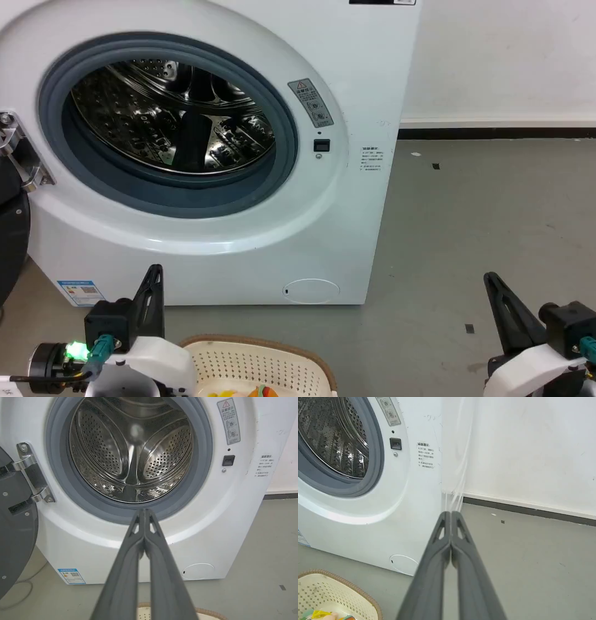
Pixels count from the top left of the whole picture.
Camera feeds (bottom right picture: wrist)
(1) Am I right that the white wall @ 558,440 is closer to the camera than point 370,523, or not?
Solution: no
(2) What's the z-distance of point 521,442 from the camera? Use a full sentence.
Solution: Measured from the camera, point 521,442 is 74.1 centimetres away.
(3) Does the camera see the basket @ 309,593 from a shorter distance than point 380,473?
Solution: no
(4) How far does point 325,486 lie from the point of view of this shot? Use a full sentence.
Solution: The range from the camera to point 325,486 is 47.8 centimetres.
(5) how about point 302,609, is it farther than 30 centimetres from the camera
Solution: yes
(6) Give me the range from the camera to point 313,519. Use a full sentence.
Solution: Relative to the camera, point 313,519 sits at a depth of 55.4 centimetres.
